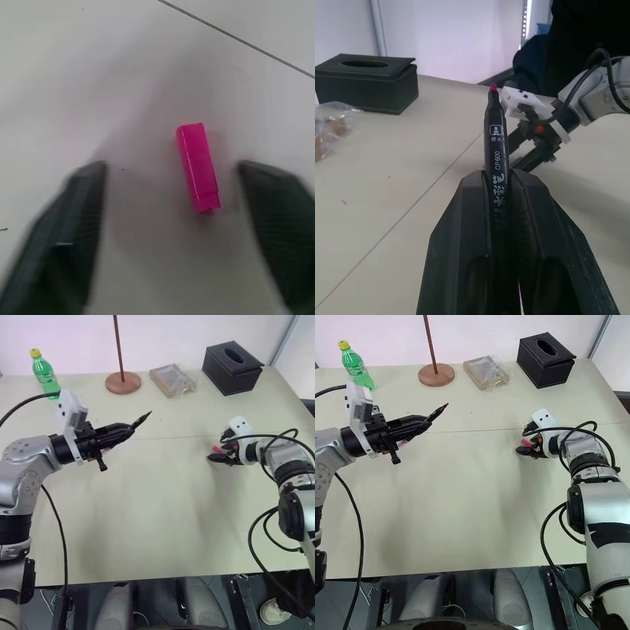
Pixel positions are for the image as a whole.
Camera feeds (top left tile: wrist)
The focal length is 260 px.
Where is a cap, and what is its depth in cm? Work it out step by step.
Position in the image: (198, 166)
Edge pixels: (184, 171), (212, 164)
Size in the image = √((212 − 184)² + (171 − 164)²) = 29 px
True size ≈ 1.0 cm
Distance = focal length × true size / size in the image = 260 × 1.0 / 29 = 9.0 cm
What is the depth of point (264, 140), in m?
0.11
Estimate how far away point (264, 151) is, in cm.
10.7
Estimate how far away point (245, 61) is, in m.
0.12
